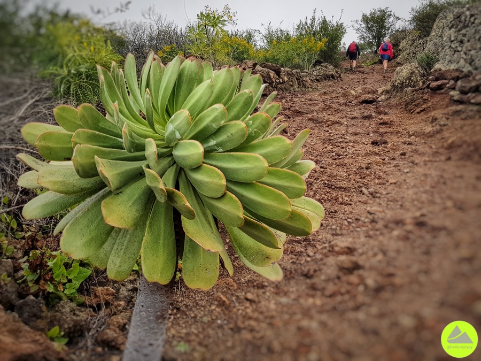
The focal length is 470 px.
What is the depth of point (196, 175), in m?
0.616
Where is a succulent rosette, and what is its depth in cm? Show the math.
Pixel: (171, 170)
Edges: (17, 155), (304, 183)
Span in the image = sqrt((304 - 17)^2 + (183 - 155)^2) = 288 px
True span: about 39.8 cm
Depth = focal length * true span / span in the image = 470 * 39.8 / 288 = 65.0 cm
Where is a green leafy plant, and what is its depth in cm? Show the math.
Pixel: (54, 275)
Edges: (21, 260), (79, 285)
Span in the image = sqrt((79 - 21)^2 + (285 - 260)^2) = 63 px
True span: about 9.8 cm
Depth = focal length * true span / span in the image = 470 * 9.8 / 63 = 73.1 cm
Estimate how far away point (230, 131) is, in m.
0.625
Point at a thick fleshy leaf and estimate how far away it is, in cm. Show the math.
Pixel: (160, 245)
Edges: (157, 282), (161, 204)
Span in the image = sqrt((161 - 157)^2 + (282 - 204)^2) = 78 px
True span: about 10.7 cm
Depth = focal length * true span / span in the image = 470 * 10.7 / 78 = 64.5 cm
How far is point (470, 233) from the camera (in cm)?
36.1
